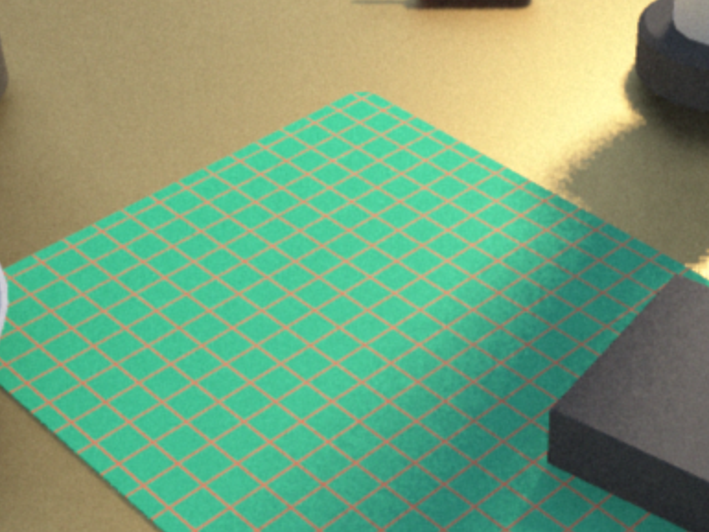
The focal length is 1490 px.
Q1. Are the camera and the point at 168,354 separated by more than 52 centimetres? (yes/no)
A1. Yes.

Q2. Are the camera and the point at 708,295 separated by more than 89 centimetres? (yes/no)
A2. No.

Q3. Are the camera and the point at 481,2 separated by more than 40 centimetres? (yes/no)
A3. Yes.

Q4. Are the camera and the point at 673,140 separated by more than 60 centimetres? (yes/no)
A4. Yes.

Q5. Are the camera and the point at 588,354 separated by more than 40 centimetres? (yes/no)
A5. Yes.

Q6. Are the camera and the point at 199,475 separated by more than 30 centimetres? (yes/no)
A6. Yes.

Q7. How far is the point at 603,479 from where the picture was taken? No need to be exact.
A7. Approximately 62 centimetres.

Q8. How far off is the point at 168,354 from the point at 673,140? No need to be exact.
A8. Approximately 32 centimetres.

